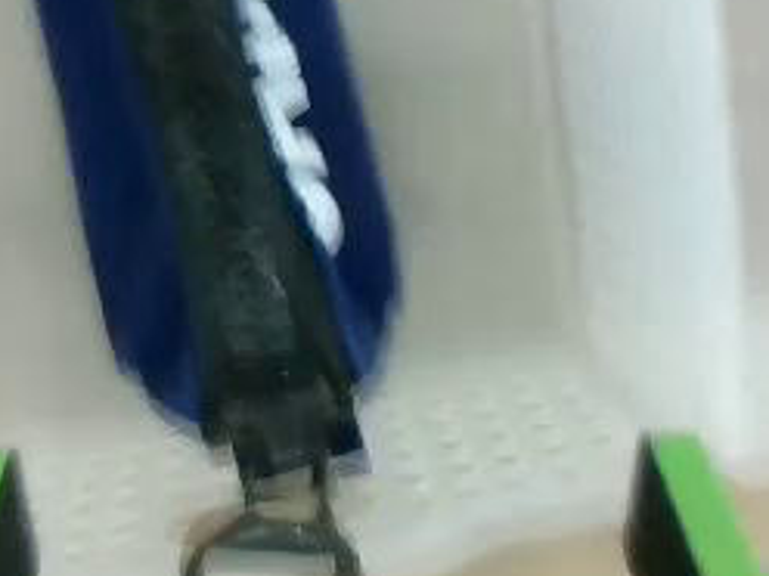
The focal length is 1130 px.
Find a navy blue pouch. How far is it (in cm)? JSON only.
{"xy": [234, 212], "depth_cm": 21.5}
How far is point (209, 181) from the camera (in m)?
0.213
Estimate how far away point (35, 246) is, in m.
0.303
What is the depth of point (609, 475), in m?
0.253
